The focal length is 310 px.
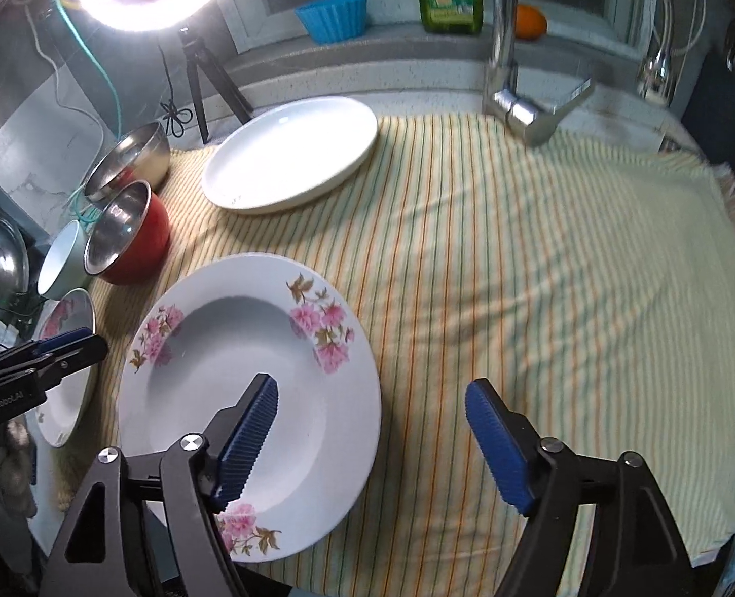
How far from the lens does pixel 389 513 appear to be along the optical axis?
5.81 inches

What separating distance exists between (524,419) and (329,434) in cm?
10.4

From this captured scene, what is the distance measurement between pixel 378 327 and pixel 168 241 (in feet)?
0.785

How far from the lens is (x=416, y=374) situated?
0.183 m

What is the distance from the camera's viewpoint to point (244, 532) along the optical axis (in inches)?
5.17

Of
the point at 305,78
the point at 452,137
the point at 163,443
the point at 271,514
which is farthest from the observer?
the point at 305,78

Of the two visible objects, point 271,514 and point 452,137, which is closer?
point 271,514

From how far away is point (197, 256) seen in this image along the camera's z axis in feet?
0.840

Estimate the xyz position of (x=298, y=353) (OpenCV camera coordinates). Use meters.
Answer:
(-0.042, 0.034, 0.187)

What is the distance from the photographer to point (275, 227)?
0.252 m

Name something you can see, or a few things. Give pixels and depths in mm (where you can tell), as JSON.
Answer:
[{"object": "floral soup plate", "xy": [242, 381]}, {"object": "yellow striped cloth", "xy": [545, 263], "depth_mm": 198}]

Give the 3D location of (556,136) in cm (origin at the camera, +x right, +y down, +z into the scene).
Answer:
(19.8, -17.1, 25.2)

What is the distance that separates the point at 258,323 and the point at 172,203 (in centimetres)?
23.1

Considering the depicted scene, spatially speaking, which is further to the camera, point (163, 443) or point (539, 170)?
point (539, 170)

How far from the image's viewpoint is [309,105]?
0.303m

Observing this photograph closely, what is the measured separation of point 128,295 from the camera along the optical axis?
0.849ft

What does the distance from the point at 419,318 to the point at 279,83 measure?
44.7 centimetres

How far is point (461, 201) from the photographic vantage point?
23.2 centimetres
